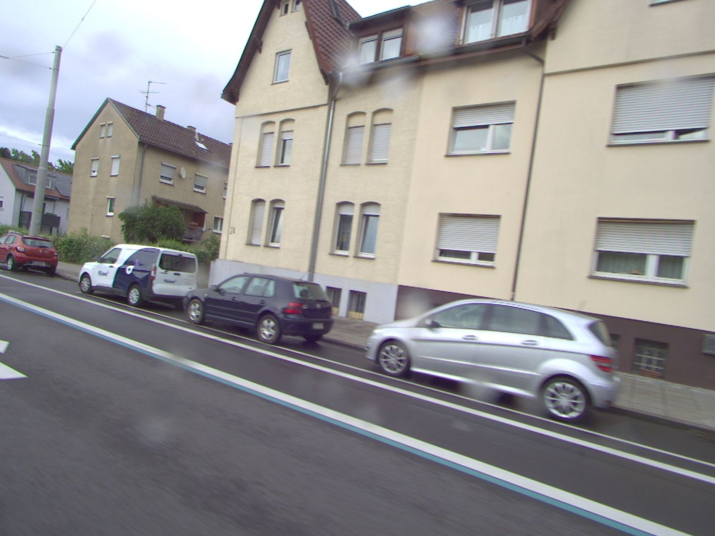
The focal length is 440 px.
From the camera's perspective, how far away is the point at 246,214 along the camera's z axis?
18675 mm

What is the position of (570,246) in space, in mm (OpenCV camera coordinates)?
(5453, -528, 11656)

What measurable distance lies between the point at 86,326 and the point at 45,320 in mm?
887

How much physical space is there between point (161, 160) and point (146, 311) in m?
21.3

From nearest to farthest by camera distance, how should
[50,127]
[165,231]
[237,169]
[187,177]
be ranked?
[237,169] → [50,127] → [165,231] → [187,177]

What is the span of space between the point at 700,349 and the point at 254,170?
51.6 feet

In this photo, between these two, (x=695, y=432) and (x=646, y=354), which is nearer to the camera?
(x=695, y=432)

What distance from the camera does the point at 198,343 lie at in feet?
27.2

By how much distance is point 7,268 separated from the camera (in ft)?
58.4

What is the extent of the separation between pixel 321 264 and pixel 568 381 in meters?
11.1

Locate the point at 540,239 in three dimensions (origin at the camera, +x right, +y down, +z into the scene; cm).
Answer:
(487, -72, 1204)

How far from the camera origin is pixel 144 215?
2563cm

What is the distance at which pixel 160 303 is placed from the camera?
47.1ft

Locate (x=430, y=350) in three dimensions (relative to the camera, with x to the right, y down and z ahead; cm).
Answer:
(124, 137, 757)

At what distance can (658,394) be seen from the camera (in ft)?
29.6

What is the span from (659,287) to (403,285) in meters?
6.71

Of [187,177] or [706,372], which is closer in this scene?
[706,372]

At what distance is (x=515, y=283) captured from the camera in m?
12.4

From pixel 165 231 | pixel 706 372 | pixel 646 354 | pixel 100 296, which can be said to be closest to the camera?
pixel 706 372

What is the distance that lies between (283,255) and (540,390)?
40.3 feet

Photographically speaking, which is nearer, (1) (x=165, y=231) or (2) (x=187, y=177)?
(1) (x=165, y=231)

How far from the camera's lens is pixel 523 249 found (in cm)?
1225

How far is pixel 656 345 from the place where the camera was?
35.6 feet
